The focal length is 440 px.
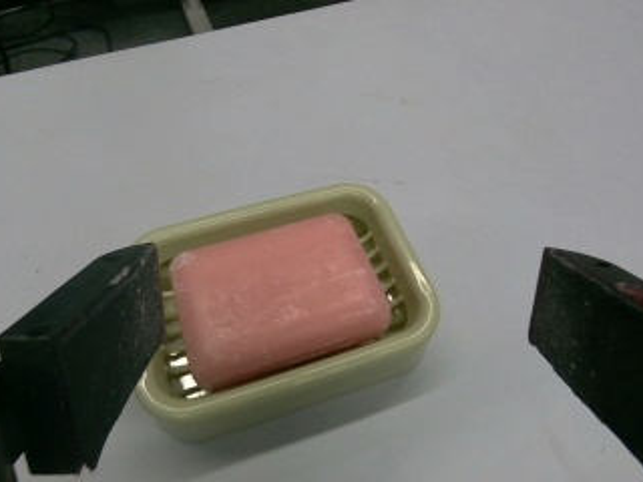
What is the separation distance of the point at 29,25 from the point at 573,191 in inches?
61.83

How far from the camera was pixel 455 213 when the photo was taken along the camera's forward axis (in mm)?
242

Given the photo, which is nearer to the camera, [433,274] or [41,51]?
[433,274]

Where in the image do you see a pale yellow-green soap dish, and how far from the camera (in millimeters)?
(414,326), 171 millimeters

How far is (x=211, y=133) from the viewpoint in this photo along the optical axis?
0.263 meters

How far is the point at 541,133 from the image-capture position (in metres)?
0.280

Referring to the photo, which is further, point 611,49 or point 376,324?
point 611,49

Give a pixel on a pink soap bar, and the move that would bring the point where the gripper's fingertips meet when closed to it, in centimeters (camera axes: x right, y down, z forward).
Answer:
(280, 294), offset (-2.1, 1.3, 4.8)

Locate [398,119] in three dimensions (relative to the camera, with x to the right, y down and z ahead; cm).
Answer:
(4.9, -7.7, 27.9)

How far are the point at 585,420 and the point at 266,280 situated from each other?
14.8 cm

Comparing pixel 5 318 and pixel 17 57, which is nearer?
pixel 5 318

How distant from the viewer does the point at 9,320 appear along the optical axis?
0.194 meters

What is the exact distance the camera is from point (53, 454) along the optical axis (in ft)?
0.204

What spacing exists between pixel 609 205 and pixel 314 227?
18.2 centimetres

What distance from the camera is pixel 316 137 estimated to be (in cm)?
26.6

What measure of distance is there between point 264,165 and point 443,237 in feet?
0.354

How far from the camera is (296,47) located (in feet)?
1.032

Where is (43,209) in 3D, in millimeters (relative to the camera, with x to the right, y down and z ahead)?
(-150, -17, 227)

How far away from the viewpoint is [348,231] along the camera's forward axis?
0.582 ft
